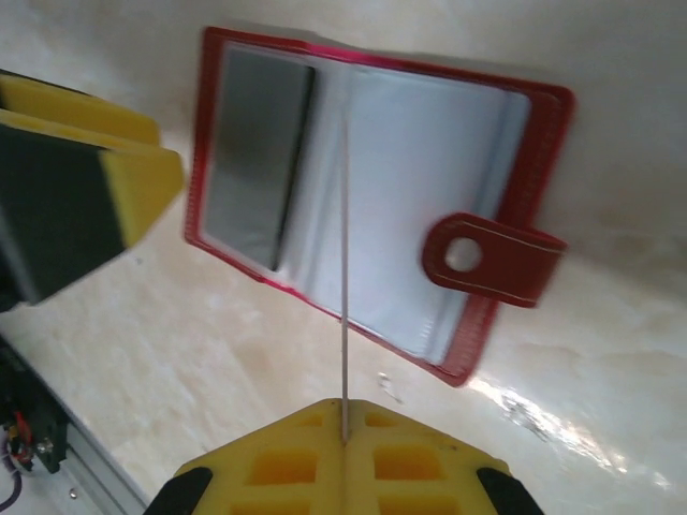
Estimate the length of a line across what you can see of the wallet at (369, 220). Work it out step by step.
Physical span ≈ 10.1 cm
Edges: (351, 325), (398, 59)
Span in the image = √((398 − 351)² + (325 − 59)²) = 270 px
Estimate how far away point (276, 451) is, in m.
0.070
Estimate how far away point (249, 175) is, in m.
0.190
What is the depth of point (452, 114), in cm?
13.8
